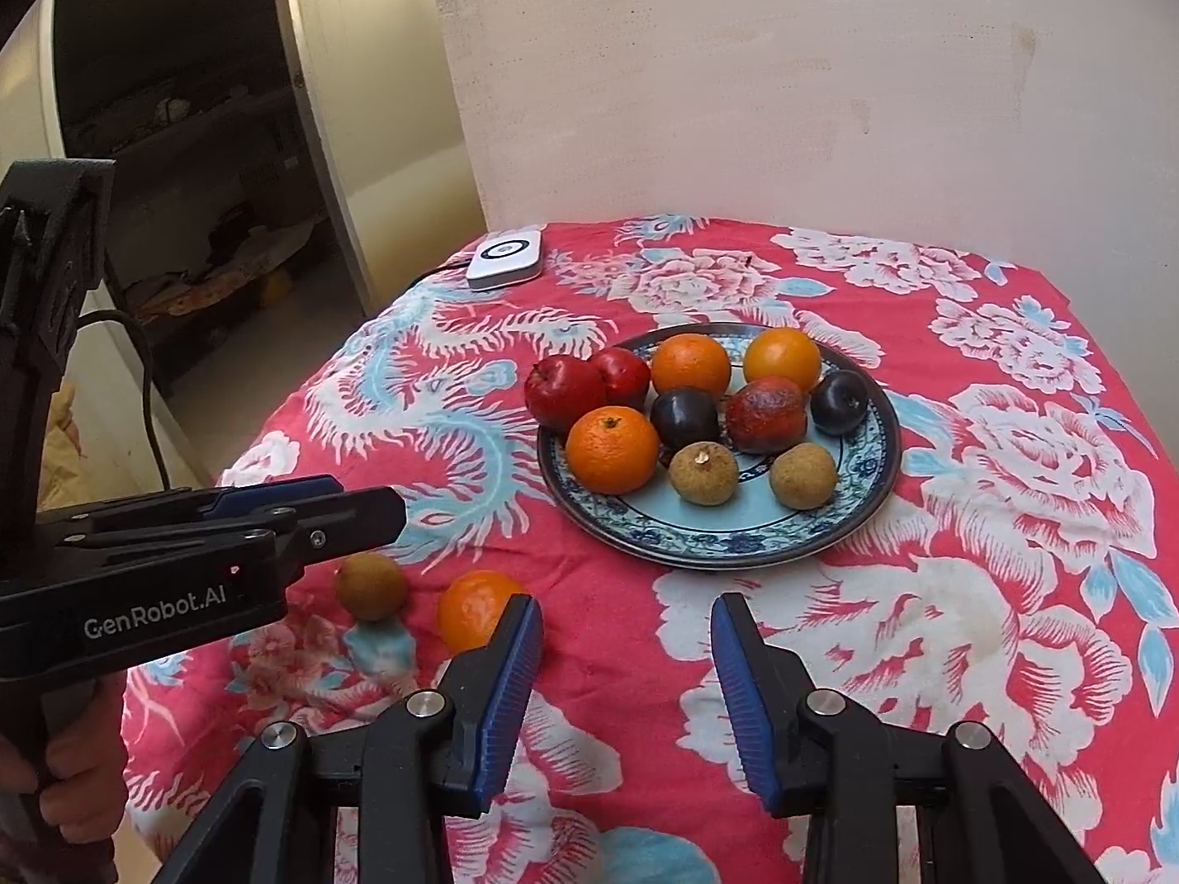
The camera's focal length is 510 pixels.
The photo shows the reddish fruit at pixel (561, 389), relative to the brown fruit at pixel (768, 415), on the left.
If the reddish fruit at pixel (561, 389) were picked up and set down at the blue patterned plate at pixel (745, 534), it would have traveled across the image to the right.
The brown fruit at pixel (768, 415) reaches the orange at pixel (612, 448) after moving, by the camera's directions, 5.7 cm left, 1.3 cm down and 0.5 cm back.
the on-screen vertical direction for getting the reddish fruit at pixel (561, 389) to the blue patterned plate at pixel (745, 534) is down
